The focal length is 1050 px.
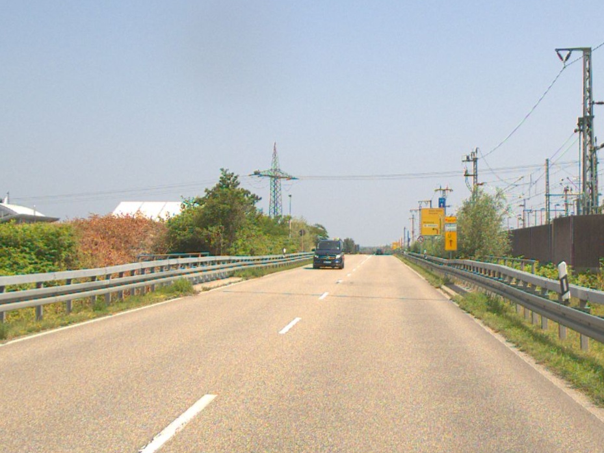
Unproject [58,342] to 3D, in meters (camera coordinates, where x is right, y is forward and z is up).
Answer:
(-3.79, 16.91, -1.74)

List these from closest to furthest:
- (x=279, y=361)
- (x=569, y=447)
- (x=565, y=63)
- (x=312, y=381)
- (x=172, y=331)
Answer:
(x=569, y=447) → (x=312, y=381) → (x=279, y=361) → (x=172, y=331) → (x=565, y=63)

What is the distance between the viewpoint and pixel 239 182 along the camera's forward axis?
57.6 m

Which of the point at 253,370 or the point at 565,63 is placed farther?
the point at 565,63

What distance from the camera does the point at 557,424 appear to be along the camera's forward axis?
916 centimetres

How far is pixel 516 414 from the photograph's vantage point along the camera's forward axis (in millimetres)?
9698

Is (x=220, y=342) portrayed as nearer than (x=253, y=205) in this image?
Yes

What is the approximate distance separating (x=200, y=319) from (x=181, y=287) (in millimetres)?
9624

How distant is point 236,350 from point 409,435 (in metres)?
7.28

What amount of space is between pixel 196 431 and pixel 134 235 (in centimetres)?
5219

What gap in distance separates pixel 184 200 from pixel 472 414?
172 ft

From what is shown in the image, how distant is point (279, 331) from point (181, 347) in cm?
354

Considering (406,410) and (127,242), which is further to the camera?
(127,242)

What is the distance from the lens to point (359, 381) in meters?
12.2

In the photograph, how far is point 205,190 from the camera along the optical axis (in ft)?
186

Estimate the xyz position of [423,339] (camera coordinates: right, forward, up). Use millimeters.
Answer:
(2080, 17861, -1852)

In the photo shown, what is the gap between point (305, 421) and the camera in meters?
9.51

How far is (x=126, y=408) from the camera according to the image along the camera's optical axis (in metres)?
10.1

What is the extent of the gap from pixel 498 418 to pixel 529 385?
7.72ft

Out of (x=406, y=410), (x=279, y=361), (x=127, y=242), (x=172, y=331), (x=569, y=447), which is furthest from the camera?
(x=127, y=242)

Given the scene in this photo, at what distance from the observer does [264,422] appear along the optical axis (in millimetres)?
9360

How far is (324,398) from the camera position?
10855 mm

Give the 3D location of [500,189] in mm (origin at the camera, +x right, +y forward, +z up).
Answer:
(12416, 64842, 2231)
